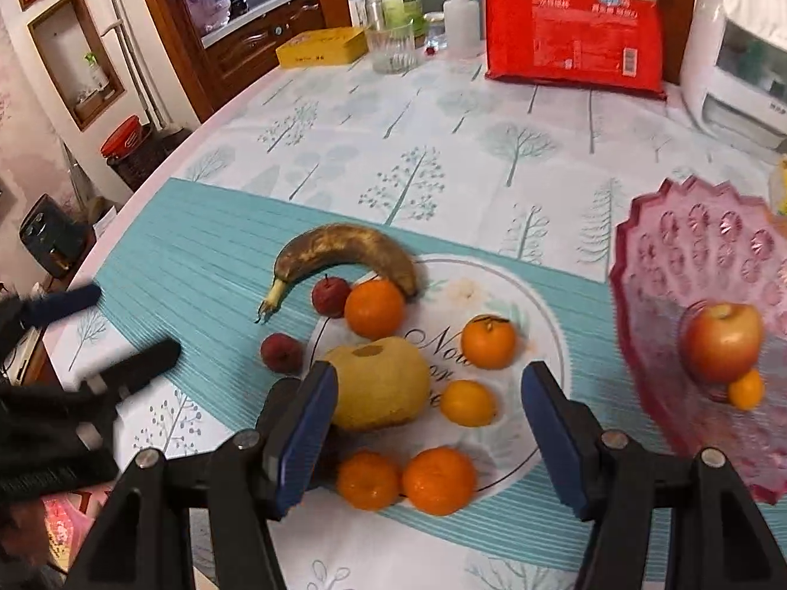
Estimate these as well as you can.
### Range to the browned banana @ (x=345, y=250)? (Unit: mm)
302 millimetres.

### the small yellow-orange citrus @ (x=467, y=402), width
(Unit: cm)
3.9 centimetres.

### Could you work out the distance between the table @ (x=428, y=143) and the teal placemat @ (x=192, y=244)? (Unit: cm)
31.0 centimetres.

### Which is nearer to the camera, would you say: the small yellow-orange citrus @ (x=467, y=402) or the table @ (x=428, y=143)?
The small yellow-orange citrus.

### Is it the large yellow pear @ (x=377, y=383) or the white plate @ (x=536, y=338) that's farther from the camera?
The white plate.

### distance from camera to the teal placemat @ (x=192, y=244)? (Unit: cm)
36.2 centimetres.

